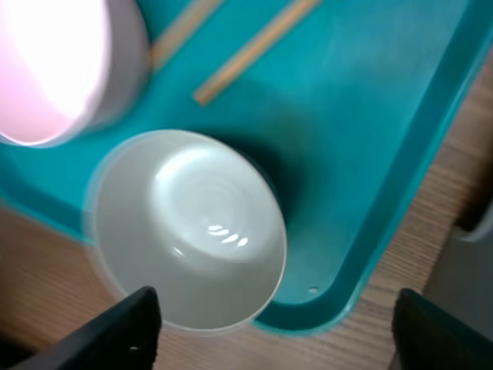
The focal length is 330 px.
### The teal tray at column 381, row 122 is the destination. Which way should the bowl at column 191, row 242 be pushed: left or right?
right

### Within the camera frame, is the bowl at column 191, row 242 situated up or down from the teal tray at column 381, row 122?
down

